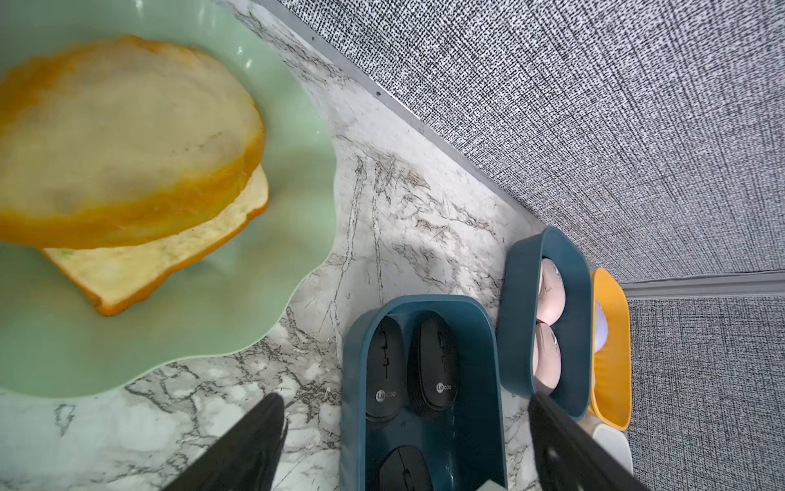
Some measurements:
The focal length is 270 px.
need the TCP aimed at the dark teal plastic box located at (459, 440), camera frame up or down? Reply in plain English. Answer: Down, in the camera frame.
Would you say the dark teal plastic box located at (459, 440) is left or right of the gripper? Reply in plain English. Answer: The dark teal plastic box located at (459, 440)? right.
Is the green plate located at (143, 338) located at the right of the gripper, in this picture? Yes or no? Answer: No
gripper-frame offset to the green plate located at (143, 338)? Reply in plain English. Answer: The gripper should go 0.142 m to the left, 0.021 m down and 0.053 m forward.
